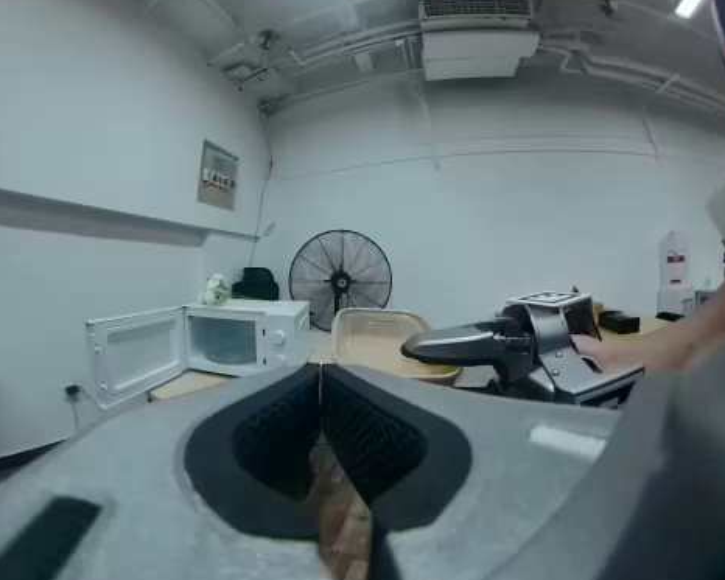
Check whether the spot at x=497, y=328 lies at a greater depth than the microwave at x=229, y=335. Answer: No
Estimate the distance between the camera and the spot at x=263, y=265. Answer in a sentence. Answer: From the lens, the spot at x=263, y=265 is about 2.35 meters away.
The microwave at x=229, y=335 and the spot at x=341, y=290: distance? Answer in a sentence. Answer: The spot at x=341, y=290 lies at a distance from the microwave at x=229, y=335 of about 0.98 meters.
Distance from the spot at x=380, y=55 to the spot at x=350, y=188? Answer in a sentence. Answer: As the crow flies, the spot at x=350, y=188 to the spot at x=380, y=55 is 1.52 meters.
Which is at a greater distance from the camera, the spot at x=350, y=188 or the spot at x=136, y=154? Answer in a sentence. Answer: Of the spot at x=350, y=188 and the spot at x=136, y=154, the more distant from the viewpoint is the spot at x=350, y=188.
